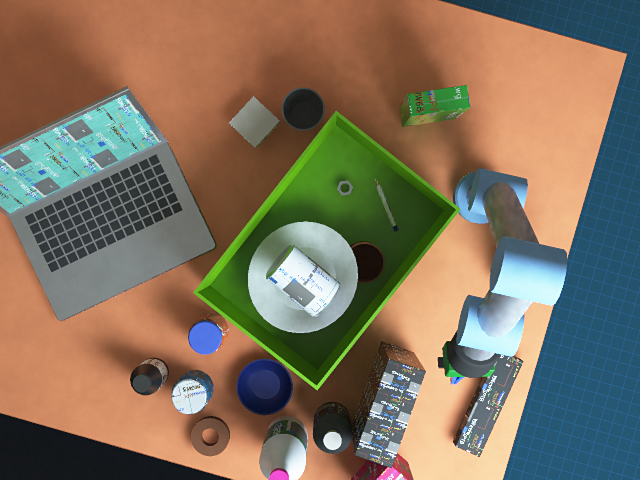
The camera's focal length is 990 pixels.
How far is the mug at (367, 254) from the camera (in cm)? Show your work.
True size ≈ 7.2 cm
Edge pixels: (365, 241), (373, 280)
Size in pixels = √((373 - 365)² + (280 - 241)²) = 40 px
Depth = focal length · true size / size in pixels = 990 · 7.2 / 40 = 178.2 cm
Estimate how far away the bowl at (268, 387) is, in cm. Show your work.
True size ≈ 10.1 cm
Edge pixels: (236, 387), (292, 387)
Size in pixels = 292 - 236 = 56 px
Depth = focal length · true size / size in pixels = 990 · 10.1 / 56 = 178.6 cm
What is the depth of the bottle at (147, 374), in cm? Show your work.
True size ≈ 5.0 cm
Edge pixels: (139, 366), (159, 386)
Size in pixels = √((159 - 139)² + (386 - 366)²) = 28 px
Depth = focal length · true size / size in pixels = 990 · 5.0 / 28 = 176.8 cm
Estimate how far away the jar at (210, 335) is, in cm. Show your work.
True size ≈ 6.0 cm
Edge pixels: (196, 321), (220, 346)
Size in pixels = √((220 - 196)² + (346 - 321)²) = 35 px
Depth = focal length · true size / size in pixels = 990 · 6.0 / 35 = 169.7 cm
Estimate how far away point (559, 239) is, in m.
1.78
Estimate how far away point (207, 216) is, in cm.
178.8
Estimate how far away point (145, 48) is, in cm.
178.2
